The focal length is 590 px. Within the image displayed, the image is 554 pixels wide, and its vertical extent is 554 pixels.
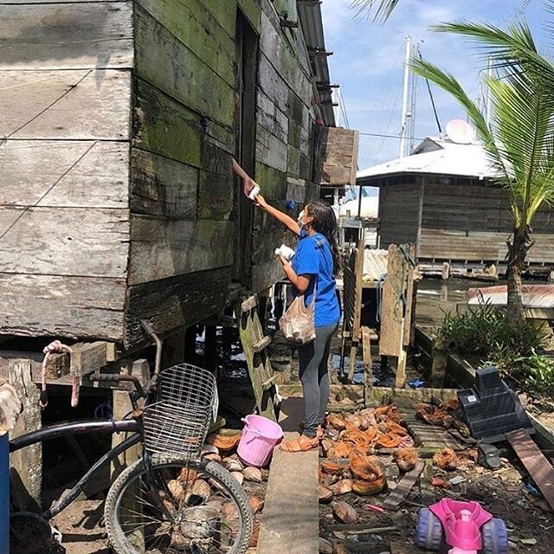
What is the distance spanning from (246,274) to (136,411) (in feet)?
10.5

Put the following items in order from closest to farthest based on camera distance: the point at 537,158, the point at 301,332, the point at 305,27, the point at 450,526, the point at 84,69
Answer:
the point at 84,69
the point at 450,526
the point at 301,332
the point at 537,158
the point at 305,27

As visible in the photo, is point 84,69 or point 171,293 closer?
point 84,69

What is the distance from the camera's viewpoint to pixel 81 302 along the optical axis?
3107 millimetres

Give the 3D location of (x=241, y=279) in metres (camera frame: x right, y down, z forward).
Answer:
(-0.37, 0.02, 6.12)

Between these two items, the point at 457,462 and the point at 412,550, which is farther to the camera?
the point at 457,462

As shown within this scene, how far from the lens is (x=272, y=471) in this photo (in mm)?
4641

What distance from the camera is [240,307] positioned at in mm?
5305

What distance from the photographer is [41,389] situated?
3221 mm

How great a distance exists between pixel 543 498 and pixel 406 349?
3.51 m

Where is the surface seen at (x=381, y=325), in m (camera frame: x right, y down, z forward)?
(1.34, 0.62, 7.50)

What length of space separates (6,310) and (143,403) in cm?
89

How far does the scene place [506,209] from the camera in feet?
69.6

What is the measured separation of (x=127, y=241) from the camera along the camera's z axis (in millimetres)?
3043

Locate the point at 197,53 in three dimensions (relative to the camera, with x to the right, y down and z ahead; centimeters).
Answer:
(-53, -150, 392)

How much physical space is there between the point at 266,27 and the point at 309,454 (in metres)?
4.29

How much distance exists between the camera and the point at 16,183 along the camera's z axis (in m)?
3.09

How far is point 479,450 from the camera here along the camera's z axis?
539cm

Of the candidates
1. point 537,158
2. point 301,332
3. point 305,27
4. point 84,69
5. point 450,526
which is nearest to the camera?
point 84,69

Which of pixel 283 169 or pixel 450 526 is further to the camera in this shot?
pixel 283 169

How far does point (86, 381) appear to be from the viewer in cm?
321

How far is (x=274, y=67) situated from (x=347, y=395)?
13.2ft

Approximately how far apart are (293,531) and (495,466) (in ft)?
7.36
